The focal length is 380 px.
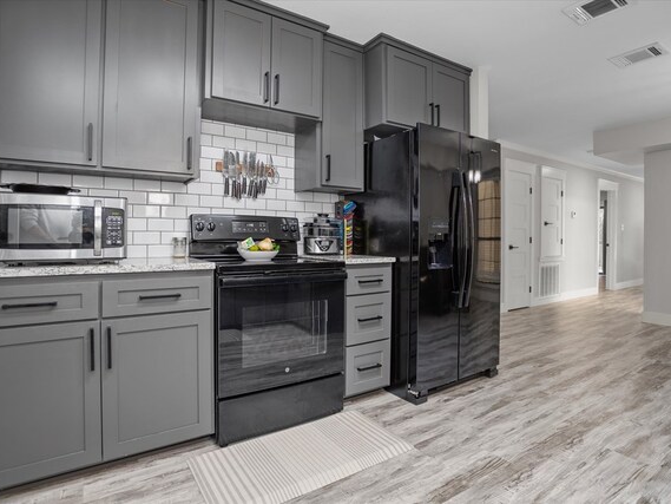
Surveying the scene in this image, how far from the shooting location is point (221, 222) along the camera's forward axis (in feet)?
8.44

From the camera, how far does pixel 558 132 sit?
5.58 m

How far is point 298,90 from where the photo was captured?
8.60 feet

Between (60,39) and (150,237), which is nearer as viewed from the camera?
(60,39)

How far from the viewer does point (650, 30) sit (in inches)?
116

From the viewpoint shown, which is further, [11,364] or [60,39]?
[60,39]

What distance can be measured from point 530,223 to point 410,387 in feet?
15.4

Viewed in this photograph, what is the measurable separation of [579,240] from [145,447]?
26.3 feet

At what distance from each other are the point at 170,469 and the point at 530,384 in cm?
263

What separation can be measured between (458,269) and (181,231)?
196cm

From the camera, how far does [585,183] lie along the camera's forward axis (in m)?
7.68

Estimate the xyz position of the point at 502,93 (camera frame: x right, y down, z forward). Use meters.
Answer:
(1.78, -1.68, 4.17)

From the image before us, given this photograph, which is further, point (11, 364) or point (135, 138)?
point (135, 138)

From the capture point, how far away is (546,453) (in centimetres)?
207

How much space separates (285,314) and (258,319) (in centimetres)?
17

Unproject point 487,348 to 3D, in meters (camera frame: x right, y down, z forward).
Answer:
(1.21, 0.77, 3.12)

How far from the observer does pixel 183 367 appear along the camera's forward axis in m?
1.96

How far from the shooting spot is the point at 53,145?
1884mm

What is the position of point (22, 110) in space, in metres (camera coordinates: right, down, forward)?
(-1.51, -0.69, 1.81)

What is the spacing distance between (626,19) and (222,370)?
140 inches

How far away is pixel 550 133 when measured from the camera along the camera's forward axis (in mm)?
5631

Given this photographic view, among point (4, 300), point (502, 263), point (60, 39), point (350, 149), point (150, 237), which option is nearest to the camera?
point (4, 300)

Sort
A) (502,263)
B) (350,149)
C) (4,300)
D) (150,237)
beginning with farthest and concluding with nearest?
1. (502,263)
2. (350,149)
3. (150,237)
4. (4,300)
